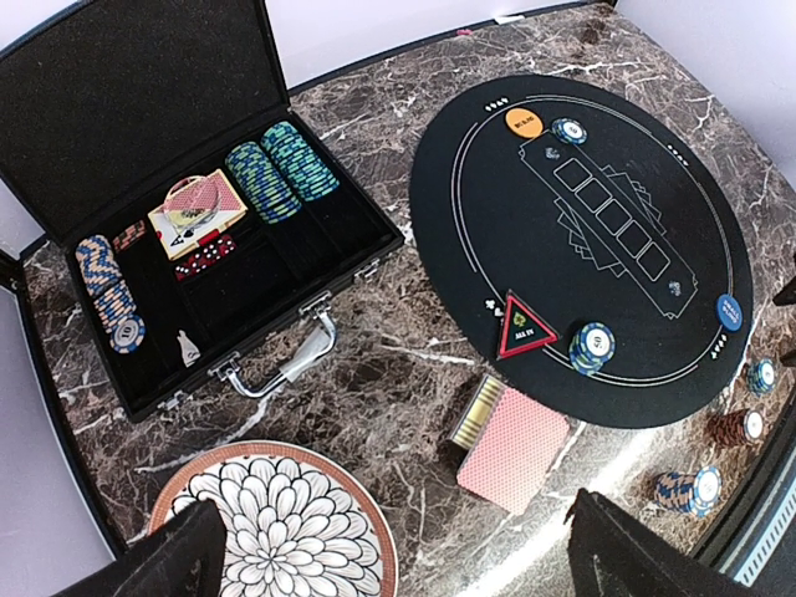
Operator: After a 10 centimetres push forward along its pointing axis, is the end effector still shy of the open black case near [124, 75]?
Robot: Yes.
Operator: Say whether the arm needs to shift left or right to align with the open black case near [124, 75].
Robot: For the open black case near [124, 75], it's left.
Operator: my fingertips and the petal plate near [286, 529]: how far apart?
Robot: It's 0.270 metres.
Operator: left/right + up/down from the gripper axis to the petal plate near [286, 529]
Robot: To line the gripper up with the petal plate near [286, 529] in its own frame, it should move 0.086 metres left and 0.211 metres down.
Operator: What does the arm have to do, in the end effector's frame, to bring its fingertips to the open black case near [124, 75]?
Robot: It's 0.240 metres left, 0.151 metres up and 0.289 metres forward in the gripper's frame.
